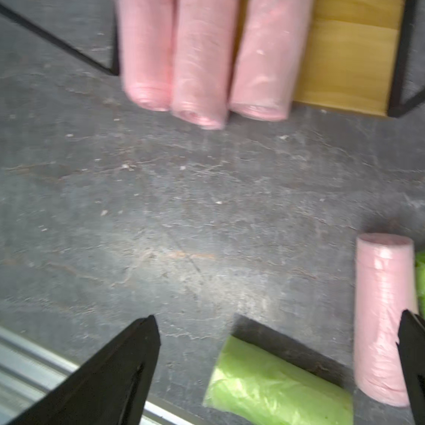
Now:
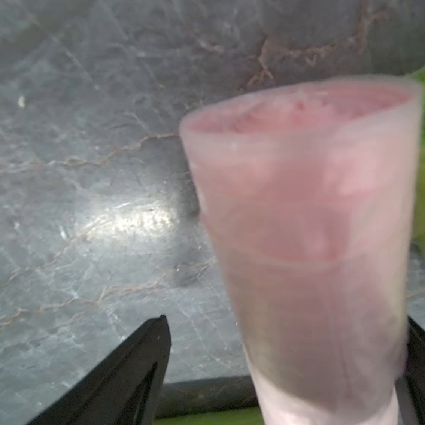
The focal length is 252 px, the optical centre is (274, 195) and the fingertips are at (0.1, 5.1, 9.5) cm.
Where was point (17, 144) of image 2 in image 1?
[311, 208]
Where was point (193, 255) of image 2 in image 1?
[335, 272]
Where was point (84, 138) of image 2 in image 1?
[330, 216]
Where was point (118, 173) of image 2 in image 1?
[332, 231]
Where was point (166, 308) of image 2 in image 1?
[309, 289]
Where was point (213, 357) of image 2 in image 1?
[309, 328]
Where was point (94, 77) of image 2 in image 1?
[345, 204]
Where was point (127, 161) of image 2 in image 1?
[337, 229]
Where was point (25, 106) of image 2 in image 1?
[321, 201]
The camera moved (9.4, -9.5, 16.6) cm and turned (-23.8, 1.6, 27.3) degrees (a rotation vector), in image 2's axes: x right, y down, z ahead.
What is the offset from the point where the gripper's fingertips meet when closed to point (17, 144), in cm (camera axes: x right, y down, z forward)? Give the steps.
Match in image 1: (311, 208)
Lens distortion: small
With the camera's turn undone = (311, 208) rotated by (23.8, -1.6, -27.3) degrees = (283, 84)
Parallax in x = 283 − 17 = 266 px
Pixels from centre = 283 − 274 = 9 px
Depth = (focal length × move right − pixels from centre × move ahead) / parallax = (252 × 9.4 − 9 × 16.6) / 266 = (2368.8 − 149.4) / 266 = 2219.4 / 266 = 8.3 cm
Right of the camera = (x − centre x) × depth / focal length = (17 − 274) × 8.3 / 252 = -8.5 cm
Down from the camera = (y − centre y) × depth / focal length = (144 − 195) × 8.3 / 252 = -1.7 cm
Offset = (right, down, depth) − fingertips = (-8.5, -1.7, 8.3) − (0.1, 5.1, 9.5) = (-8.6, -6.8, -1.2) cm
Is that point where the fingertips would close? no
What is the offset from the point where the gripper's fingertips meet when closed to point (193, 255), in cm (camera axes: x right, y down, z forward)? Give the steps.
Match in image 1: (335, 272)
Lens distortion: small
With the camera's turn undone = (335, 272) rotated by (23.8, -1.6, -27.3) degrees = (330, 135)
Parallax in x = 330 − 193 = 137 px
Pixels from centre = 330 − 274 = 56 px
Depth = (focal length × move right − pixels from centre × move ahead) / parallax = (252 × 9.4 − 56 × 16.6) / 137 = (2368.8 − 929.6) / 137 = 1439.2 / 137 = 10.5 cm
Right of the camera = (x − centre x) × depth / focal length = (193 − 274) × 10.5 / 252 = -3.4 cm
Down from the camera = (y − centre y) × depth / focal length = (255 − 195) × 10.5 / 252 = 2.5 cm
Offset = (right, down, depth) − fingertips = (-3.4, 2.5, 10.5) − (0.1, 5.1, 9.5) = (-3.5, -2.6, 1.0) cm
Is that point where the fingertips would close? no
